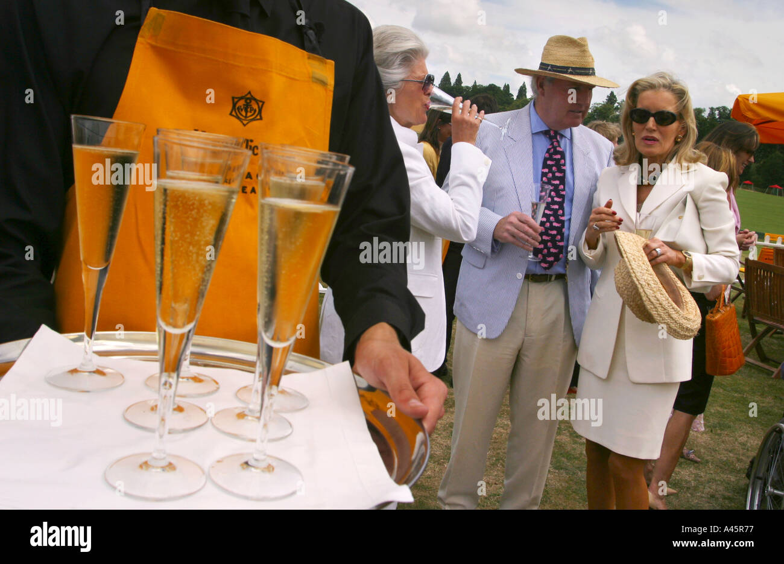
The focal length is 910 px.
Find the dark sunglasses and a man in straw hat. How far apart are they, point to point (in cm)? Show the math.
Dark sunglasses: at (656, 115), depth ~ 268.2 cm
Man in straw hat: at (520, 286), depth ~ 280.4 cm
Gap across the image ~ 63.4 cm
Depth gap = 280.4 - 268.2 = 12.2 cm
Straight-line distance = sqrt(gap across the image**2 + depth gap**2) = sqrt(63.4**2 + 12.2**2) = 64.6 cm
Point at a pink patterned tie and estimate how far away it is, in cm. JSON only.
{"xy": [553, 203], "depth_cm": 284.8}
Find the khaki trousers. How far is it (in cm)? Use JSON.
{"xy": [527, 383], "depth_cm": 288.9}
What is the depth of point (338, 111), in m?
1.801
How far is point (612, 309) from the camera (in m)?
2.632
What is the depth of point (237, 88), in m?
1.690
